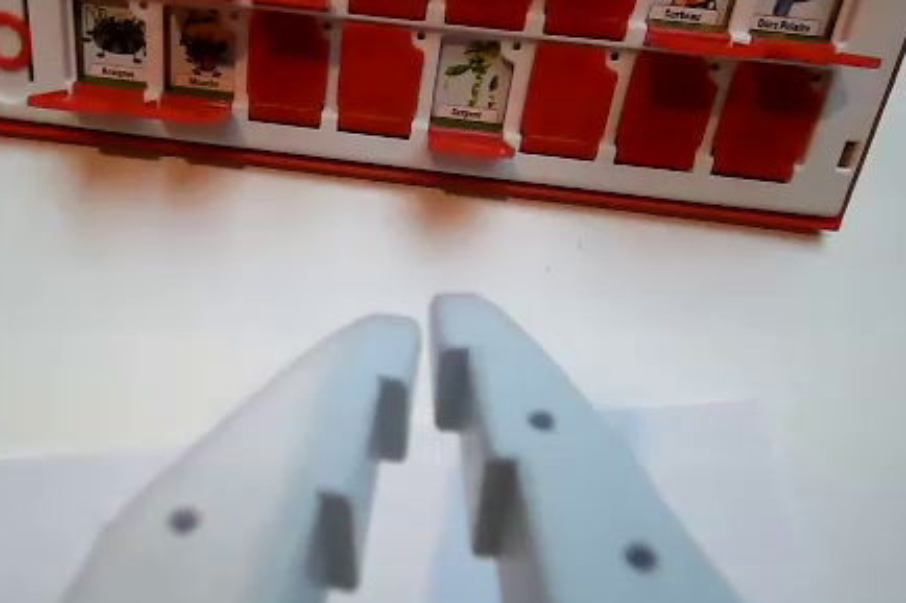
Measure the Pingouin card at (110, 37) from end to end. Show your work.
Physical size ≈ 2.8 cm
Edge pixels: (110, 1), (110, 82)
Apparent size = 82 − 1 = 81 px
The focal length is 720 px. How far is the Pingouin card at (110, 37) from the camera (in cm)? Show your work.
Depth = focal length × physical size / apparent size = 720 × 2.8 / 81 = 24.9 cm
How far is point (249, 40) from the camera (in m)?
0.24
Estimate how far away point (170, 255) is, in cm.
25.3
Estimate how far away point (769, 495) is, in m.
0.21
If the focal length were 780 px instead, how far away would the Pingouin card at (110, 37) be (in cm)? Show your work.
Depth = focal length × physical size / apparent size = 780 × 2.8 / 81 = 27.0 cm
